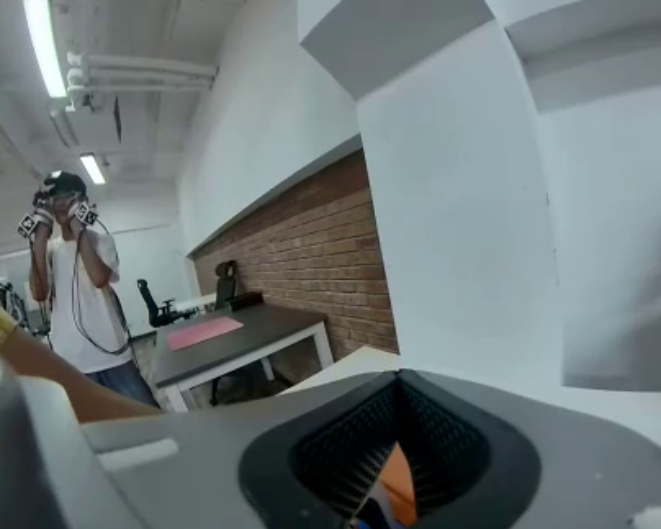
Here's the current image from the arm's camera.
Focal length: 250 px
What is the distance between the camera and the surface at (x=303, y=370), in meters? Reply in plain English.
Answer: Roughly 1.750m from the viewpoint.
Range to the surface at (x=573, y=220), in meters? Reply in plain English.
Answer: About 0.366m.
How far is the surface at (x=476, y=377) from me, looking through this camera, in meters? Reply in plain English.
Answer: About 0.469m.
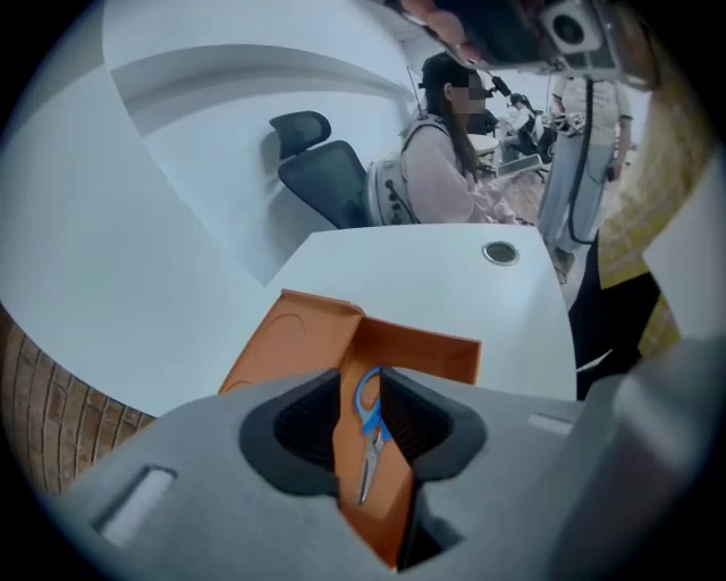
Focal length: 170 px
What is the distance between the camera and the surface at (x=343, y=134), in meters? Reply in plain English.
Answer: Roughly 0.819m from the viewpoint.
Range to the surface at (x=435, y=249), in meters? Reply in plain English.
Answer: About 0.317m.
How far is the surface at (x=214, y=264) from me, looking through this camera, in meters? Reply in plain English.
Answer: About 0.333m.
